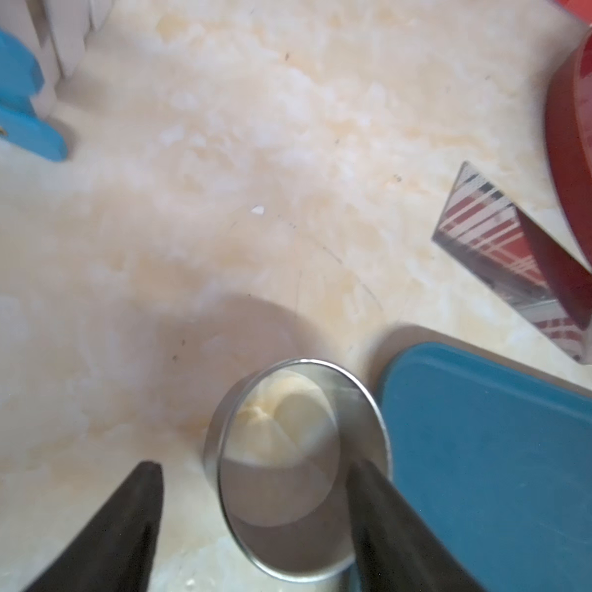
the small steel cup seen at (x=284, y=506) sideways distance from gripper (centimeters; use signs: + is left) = -1.4
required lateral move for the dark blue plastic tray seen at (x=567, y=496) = right
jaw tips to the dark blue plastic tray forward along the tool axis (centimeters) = 5.4
